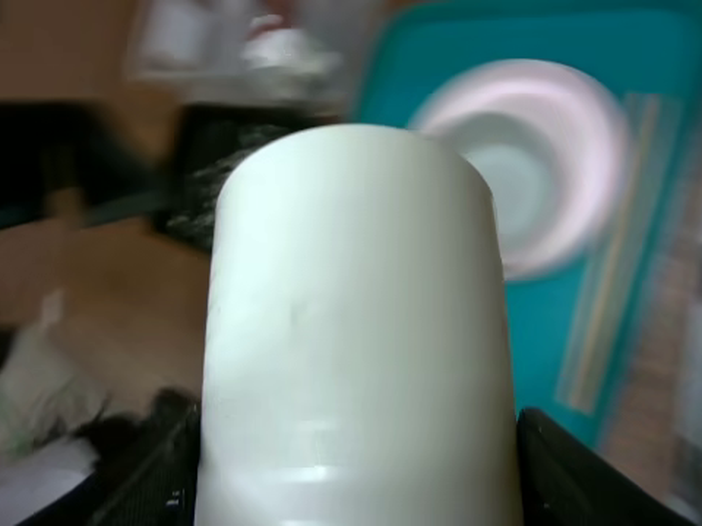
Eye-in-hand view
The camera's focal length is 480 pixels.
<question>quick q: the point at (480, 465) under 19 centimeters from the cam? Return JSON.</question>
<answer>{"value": true}</answer>
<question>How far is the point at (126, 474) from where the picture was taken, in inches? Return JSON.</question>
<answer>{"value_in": 2.7}</answer>
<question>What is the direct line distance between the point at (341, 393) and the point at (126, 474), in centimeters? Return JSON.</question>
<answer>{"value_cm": 3.3}</answer>
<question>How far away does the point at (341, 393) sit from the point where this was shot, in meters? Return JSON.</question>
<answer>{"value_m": 0.077}</answer>
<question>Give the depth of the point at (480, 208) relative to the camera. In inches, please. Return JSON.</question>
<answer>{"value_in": 4.0}</answer>
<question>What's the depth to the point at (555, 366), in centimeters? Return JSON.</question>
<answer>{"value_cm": 35.8}</answer>
